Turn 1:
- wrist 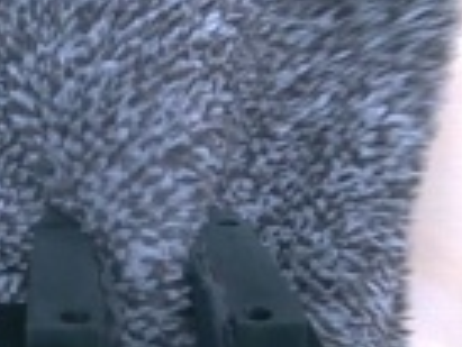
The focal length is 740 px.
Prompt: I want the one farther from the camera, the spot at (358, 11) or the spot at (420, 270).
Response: spot at (420, 270)

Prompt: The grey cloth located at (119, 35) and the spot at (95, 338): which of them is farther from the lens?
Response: grey cloth located at (119, 35)

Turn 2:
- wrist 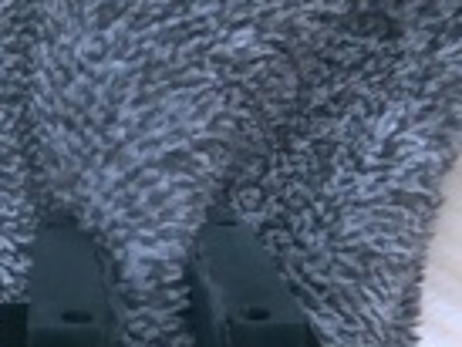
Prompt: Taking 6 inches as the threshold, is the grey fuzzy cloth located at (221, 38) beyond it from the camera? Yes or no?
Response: no

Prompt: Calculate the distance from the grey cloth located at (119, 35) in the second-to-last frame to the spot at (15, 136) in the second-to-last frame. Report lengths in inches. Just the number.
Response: 0.7

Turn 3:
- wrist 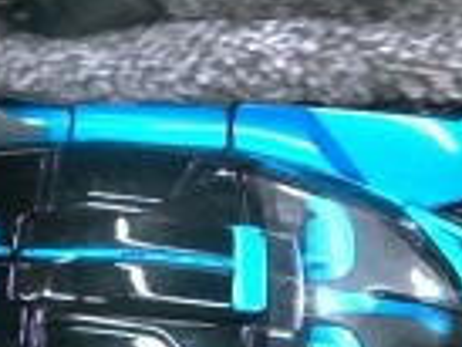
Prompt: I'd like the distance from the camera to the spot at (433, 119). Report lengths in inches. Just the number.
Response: 4.7

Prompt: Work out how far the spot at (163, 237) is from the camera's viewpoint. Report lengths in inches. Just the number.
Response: 3.7

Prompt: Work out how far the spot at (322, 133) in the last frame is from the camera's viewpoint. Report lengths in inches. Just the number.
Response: 4.6

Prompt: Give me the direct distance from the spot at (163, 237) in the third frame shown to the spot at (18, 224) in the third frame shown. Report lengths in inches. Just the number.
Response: 0.7

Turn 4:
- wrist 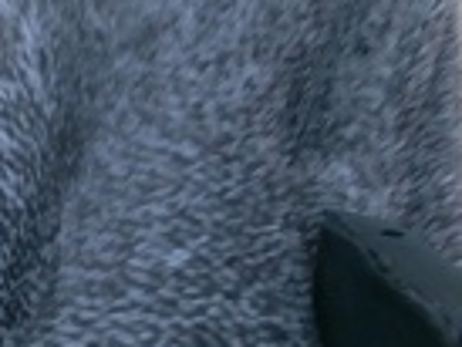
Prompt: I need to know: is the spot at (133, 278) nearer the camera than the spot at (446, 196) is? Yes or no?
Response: yes

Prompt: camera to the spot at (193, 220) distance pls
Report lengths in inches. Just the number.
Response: 4.0

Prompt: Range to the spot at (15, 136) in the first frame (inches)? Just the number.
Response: 3.4

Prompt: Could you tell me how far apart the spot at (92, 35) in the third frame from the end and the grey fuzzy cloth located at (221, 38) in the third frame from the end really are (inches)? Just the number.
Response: 0.6

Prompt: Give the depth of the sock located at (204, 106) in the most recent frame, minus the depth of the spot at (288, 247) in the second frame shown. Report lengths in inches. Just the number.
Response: 1.1

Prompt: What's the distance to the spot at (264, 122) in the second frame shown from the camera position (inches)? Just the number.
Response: 3.5

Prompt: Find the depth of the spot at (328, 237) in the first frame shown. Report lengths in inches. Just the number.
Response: 3.7

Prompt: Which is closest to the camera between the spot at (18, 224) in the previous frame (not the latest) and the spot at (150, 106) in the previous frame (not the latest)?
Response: spot at (18, 224) in the previous frame (not the latest)

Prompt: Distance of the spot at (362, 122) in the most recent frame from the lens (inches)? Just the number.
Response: 4.9

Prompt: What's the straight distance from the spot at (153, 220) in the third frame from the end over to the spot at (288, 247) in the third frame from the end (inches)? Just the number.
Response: 0.7

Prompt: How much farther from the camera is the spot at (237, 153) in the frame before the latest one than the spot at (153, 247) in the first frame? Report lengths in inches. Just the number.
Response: 1.0

